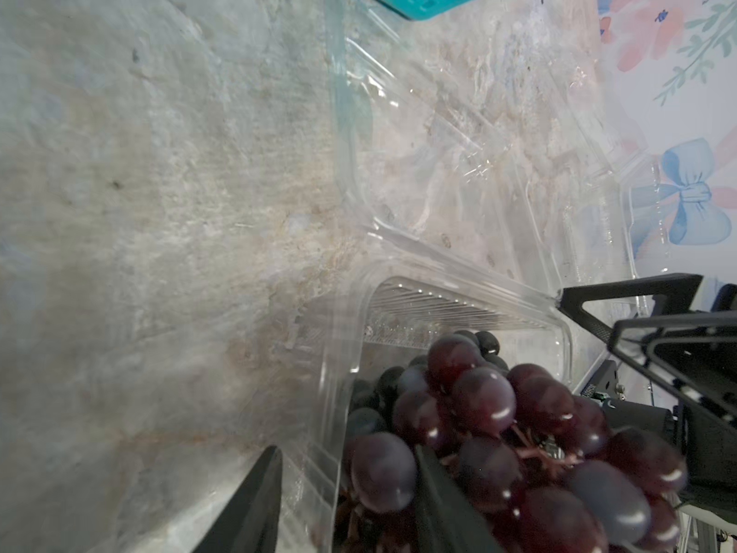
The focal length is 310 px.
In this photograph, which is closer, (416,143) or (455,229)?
(416,143)

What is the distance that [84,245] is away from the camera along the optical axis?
0.299ft

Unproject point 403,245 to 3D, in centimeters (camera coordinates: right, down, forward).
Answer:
(2.0, -1.7, 18.5)

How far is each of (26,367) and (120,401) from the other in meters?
0.026

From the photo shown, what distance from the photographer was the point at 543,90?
327 millimetres

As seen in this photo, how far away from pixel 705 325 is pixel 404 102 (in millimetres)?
192

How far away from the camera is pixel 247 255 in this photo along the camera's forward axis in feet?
0.406

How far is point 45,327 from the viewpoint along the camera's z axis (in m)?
0.084

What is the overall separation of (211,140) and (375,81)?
0.102 m

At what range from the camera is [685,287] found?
0.620 ft

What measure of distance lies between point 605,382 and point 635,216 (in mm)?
296

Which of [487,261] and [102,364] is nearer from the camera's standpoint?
[102,364]

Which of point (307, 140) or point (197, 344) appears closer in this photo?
point (197, 344)

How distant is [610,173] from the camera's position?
474 millimetres

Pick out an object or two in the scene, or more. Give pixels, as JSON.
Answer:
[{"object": "open clear clamshell", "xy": [439, 312]}]

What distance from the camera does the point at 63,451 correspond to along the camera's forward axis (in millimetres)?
85

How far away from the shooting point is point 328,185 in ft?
0.498

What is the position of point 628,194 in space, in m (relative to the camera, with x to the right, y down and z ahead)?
(0.420, -0.125, 0.534)
